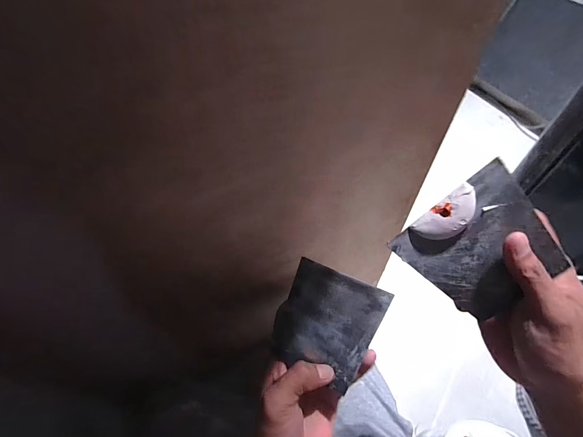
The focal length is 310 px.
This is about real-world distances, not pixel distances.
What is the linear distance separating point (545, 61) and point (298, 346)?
1.54 metres

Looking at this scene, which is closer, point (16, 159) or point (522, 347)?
point (522, 347)

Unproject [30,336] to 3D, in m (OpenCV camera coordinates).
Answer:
(-0.345, 0.156, 0.405)

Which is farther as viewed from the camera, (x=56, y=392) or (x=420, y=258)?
(x=56, y=392)

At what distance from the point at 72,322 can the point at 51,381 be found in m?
0.08

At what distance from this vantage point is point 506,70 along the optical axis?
136.3cm

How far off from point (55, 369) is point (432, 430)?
0.79 meters

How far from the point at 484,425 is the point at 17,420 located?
29.40 inches

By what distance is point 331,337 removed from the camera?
0.28 metres

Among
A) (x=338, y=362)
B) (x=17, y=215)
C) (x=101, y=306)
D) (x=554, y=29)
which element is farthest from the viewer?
(x=554, y=29)

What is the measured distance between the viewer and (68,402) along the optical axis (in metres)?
0.48

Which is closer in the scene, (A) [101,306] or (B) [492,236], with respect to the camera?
(B) [492,236]

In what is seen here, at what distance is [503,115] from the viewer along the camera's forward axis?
1400mm

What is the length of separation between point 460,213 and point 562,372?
130 millimetres

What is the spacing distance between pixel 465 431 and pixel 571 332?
1.642 ft

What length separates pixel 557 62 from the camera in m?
1.16

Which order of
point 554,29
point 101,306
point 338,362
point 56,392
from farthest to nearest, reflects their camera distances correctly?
point 554,29 > point 101,306 > point 56,392 > point 338,362

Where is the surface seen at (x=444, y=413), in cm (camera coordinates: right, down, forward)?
(37.3, 47.8, 74.8)

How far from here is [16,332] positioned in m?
0.38

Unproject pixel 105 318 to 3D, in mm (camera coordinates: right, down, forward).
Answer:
(-324, 174, 531)

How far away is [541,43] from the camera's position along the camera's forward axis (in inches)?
47.10

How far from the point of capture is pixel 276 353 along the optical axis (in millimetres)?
294

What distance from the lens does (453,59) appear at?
36.7 cm
